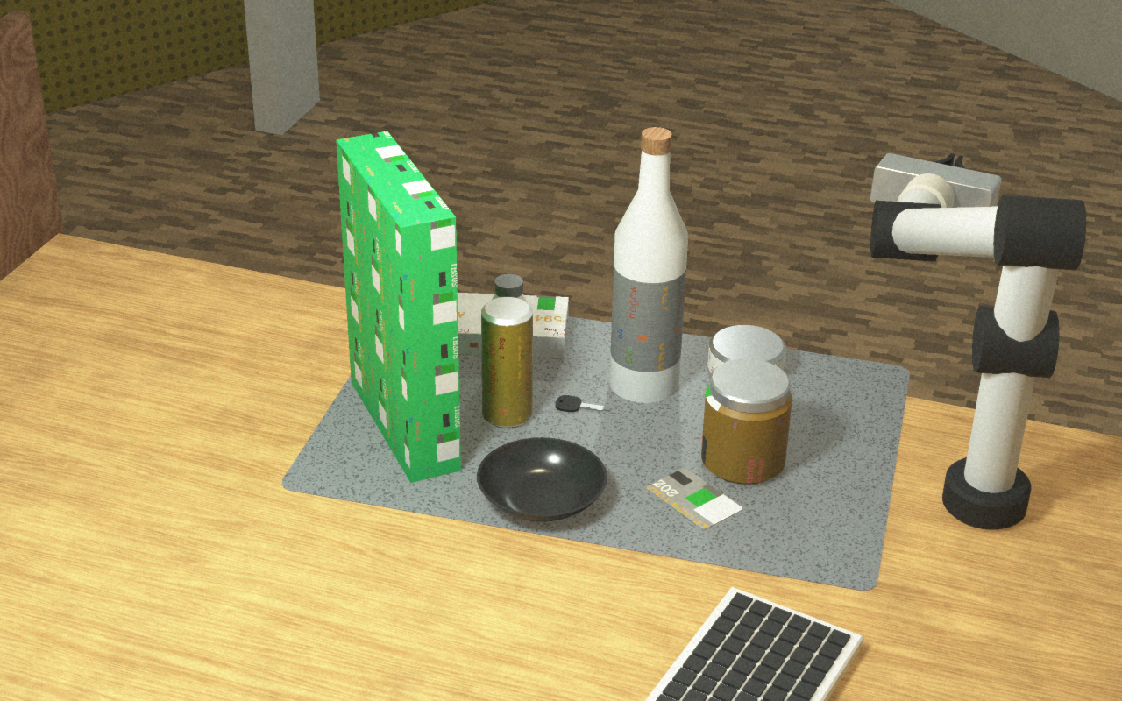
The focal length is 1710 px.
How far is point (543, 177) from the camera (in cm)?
433.4
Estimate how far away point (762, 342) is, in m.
1.887
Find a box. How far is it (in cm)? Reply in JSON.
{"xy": [401, 303], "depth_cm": 161.0}
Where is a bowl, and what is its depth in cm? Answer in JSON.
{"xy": [542, 478], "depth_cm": 172.3}
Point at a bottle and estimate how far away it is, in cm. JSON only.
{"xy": [649, 282], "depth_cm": 176.4}
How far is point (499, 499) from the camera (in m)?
1.687
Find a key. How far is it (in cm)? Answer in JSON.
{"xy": [576, 404], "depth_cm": 183.7}
